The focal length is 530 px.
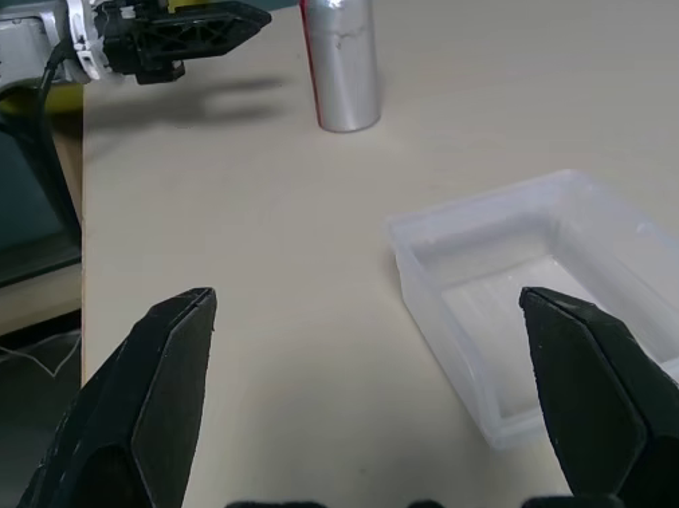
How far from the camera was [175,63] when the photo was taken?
1.323 ft

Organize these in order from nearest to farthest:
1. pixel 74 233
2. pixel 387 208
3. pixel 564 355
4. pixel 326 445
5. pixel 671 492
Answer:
1. pixel 671 492
2. pixel 564 355
3. pixel 326 445
4. pixel 387 208
5. pixel 74 233

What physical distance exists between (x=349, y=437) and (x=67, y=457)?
0.16 m

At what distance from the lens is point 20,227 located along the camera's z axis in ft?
4.21

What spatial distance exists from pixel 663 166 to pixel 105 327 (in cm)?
35.1

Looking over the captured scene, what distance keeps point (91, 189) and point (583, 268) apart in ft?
1.20

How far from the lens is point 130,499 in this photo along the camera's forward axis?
0.08m

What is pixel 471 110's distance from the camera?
0.45 meters

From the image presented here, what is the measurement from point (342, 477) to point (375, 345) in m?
0.07

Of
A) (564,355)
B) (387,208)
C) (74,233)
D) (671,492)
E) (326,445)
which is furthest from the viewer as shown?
(74,233)

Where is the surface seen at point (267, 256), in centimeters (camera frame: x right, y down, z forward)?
(-4.5, 0.2, 32.5)

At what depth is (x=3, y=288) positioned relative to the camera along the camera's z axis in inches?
50.11

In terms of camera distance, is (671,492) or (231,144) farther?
(231,144)

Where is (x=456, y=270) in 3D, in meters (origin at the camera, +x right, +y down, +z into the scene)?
(0.059, 0.009, 0.273)

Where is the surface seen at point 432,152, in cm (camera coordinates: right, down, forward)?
(6.8, -7.5, 39.8)

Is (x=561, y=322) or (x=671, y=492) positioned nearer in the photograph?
(x=671, y=492)

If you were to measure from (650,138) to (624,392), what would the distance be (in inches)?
13.57

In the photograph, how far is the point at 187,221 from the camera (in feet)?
1.21

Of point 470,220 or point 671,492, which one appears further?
point 470,220

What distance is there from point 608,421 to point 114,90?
66.0 centimetres

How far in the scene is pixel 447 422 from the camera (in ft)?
0.71

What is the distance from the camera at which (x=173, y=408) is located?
0.09 meters

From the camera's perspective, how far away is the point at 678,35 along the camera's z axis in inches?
20.16
